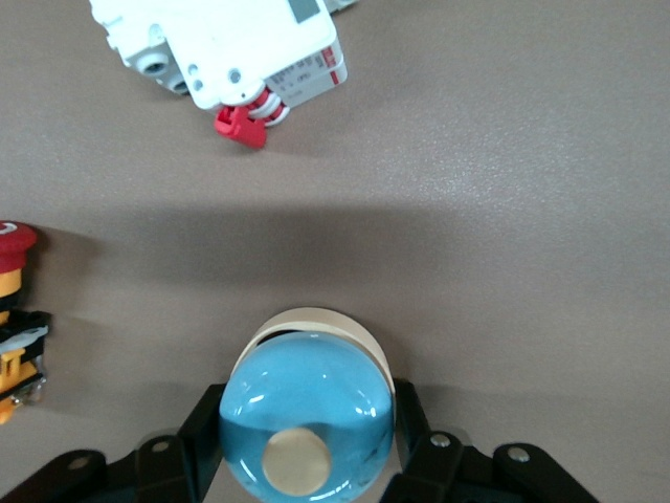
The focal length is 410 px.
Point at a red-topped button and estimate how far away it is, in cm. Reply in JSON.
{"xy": [17, 236], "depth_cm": 14.7}
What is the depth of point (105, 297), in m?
0.162
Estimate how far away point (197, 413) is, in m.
0.132
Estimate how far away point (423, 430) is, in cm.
12.0
